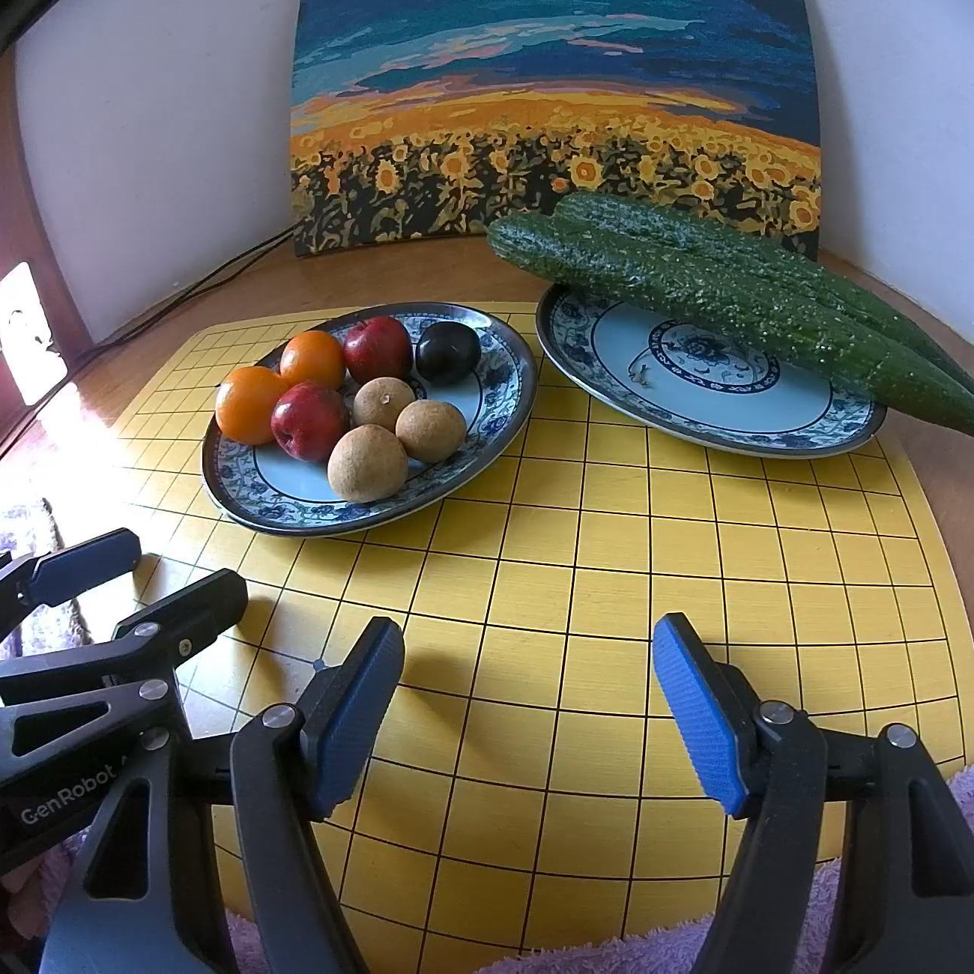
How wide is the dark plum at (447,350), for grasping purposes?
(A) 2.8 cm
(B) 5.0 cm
A
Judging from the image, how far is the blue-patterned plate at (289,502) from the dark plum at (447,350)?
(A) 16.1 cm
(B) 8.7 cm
B
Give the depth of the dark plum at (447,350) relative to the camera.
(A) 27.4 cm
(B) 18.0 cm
B
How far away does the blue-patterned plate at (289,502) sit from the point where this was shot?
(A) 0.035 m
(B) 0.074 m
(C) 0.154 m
C
